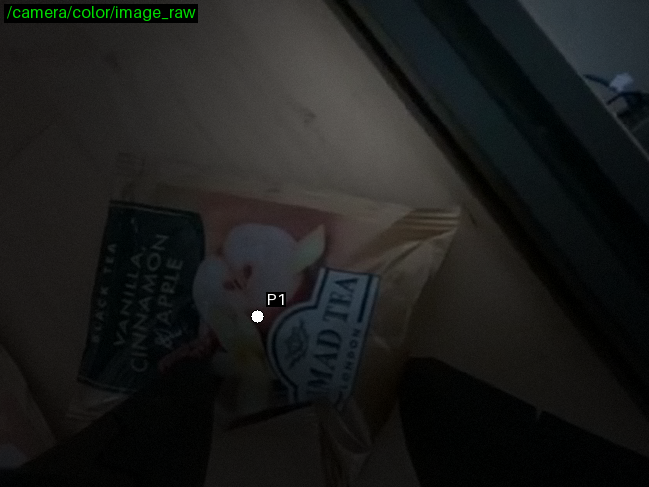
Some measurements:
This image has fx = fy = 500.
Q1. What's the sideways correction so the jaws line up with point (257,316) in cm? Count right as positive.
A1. -1.1

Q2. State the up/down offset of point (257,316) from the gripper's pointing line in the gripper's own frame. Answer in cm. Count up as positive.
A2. +1.7

